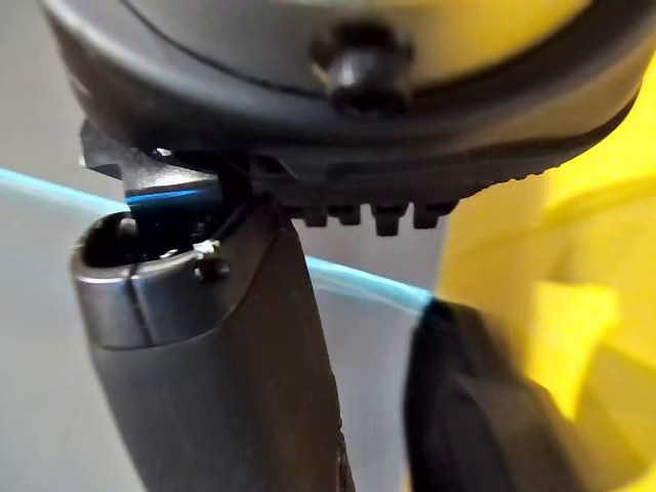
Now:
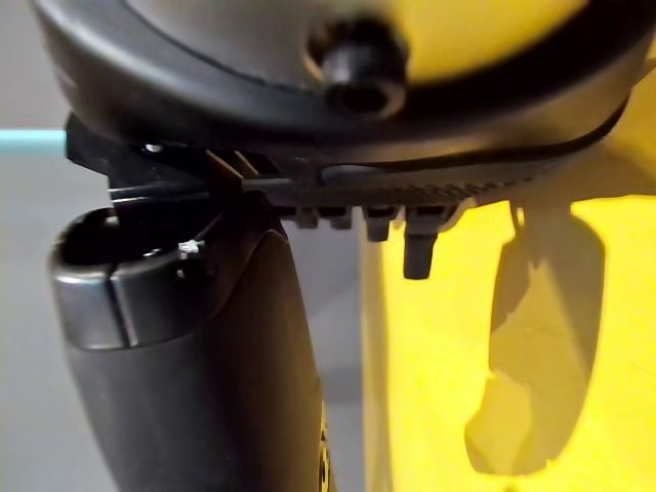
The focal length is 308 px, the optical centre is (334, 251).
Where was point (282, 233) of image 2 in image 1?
on the gripper
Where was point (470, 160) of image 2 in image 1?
on the gripper
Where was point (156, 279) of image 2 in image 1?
on the gripper
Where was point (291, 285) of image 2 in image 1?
on the gripper
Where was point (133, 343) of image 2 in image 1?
on the gripper
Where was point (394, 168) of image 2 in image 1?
on the gripper
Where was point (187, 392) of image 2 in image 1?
on the gripper
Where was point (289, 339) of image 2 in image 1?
on the gripper
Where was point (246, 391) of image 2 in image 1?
on the gripper
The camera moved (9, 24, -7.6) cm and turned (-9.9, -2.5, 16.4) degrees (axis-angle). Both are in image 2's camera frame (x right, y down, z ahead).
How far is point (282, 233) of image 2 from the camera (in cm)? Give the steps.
Match in image 1: it moves with the camera, so can't triangulate
Estimated depth ≈ 7.7 cm
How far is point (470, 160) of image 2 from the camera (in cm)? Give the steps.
Match in image 1: it moves with the camera, so can't triangulate
Estimated depth ≈ 6.8 cm
